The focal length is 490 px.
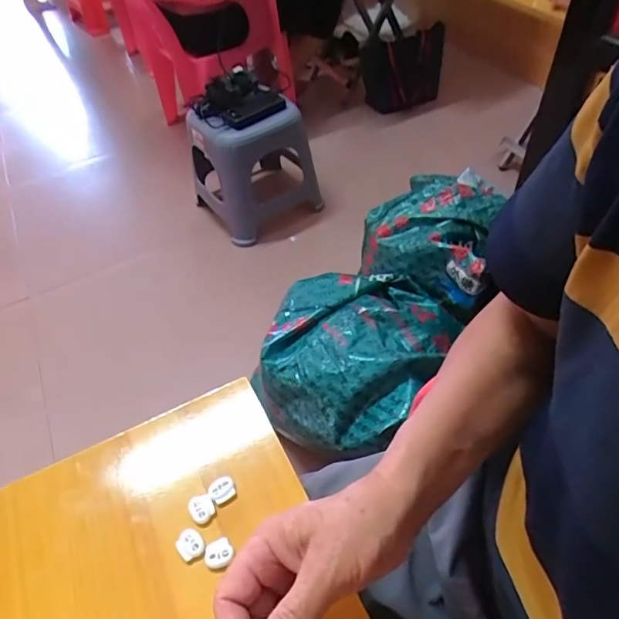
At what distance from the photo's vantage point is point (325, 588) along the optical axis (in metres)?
0.27

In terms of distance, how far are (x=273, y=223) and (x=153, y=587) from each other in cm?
102.4

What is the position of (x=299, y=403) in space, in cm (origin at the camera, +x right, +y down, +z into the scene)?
(-1.5, 14.8, 76.4)

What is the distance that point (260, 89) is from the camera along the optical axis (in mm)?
1285

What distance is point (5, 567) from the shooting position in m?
0.39

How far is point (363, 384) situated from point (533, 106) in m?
1.63

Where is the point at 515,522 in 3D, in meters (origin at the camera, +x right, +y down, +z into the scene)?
(0.151, 0.157, 0.358)

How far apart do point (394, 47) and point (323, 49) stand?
38.6 centimetres

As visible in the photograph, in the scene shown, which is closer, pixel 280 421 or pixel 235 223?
pixel 280 421

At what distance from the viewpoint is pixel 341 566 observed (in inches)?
10.61

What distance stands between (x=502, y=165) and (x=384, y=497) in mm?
1433

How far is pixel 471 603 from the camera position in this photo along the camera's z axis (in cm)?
39.8

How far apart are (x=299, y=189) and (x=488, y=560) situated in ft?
3.64

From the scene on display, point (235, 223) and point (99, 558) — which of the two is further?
point (235, 223)

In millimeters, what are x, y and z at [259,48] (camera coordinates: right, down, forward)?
(-161, -844, 1569)

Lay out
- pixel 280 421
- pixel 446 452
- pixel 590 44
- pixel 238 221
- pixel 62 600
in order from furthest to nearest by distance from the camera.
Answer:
pixel 238 221, pixel 280 421, pixel 590 44, pixel 62 600, pixel 446 452

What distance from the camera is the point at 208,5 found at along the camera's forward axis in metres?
1.31

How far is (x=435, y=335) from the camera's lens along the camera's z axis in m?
0.79

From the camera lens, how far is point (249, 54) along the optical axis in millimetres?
1510

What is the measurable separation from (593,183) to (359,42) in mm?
2270

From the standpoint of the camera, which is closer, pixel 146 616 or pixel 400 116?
pixel 146 616

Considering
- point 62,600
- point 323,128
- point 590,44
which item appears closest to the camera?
point 62,600

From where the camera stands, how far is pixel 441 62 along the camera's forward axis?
1.79m
